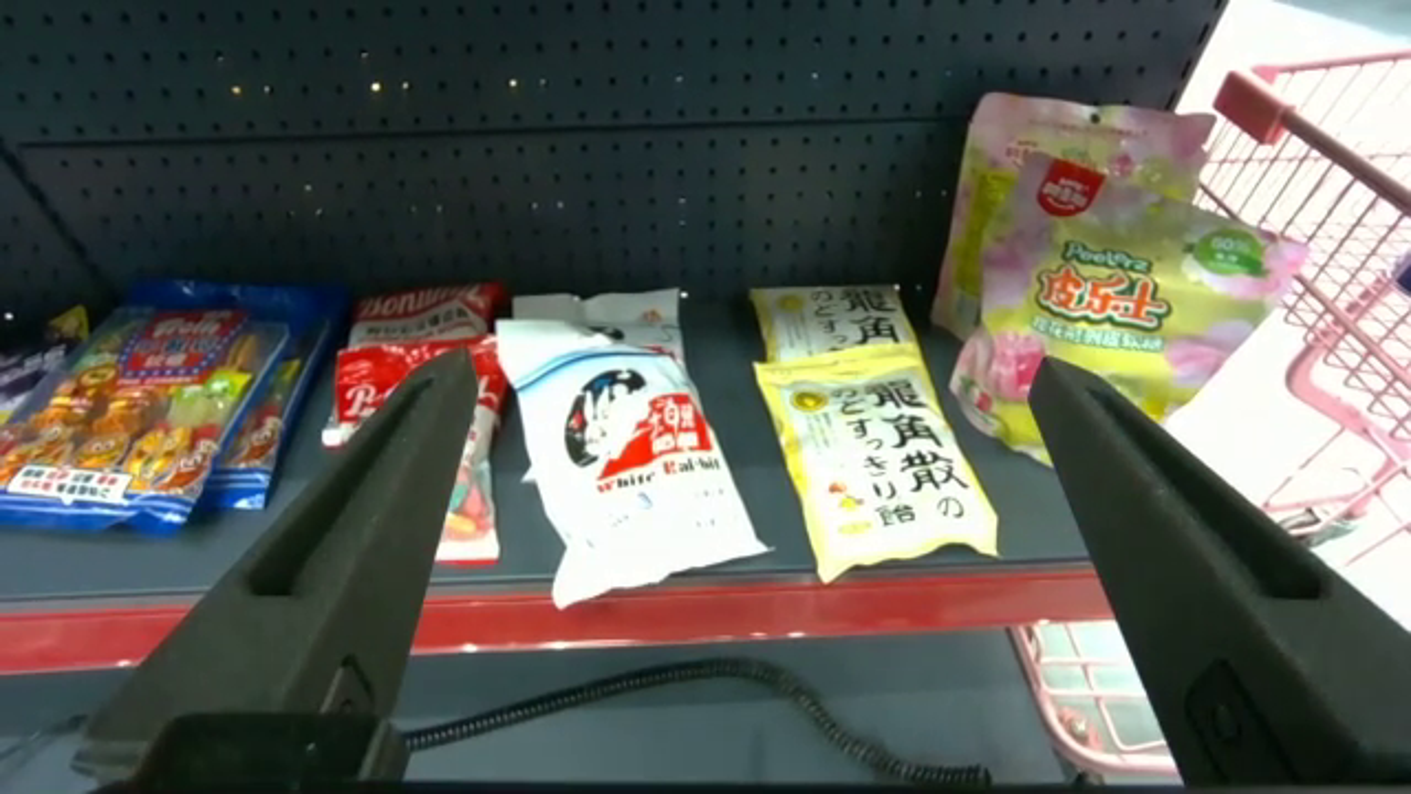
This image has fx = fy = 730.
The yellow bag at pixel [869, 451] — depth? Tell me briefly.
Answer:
19.7 inches.
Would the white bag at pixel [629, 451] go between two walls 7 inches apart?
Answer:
yes
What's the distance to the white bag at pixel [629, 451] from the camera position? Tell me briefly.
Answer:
Depth: 18.5 inches.
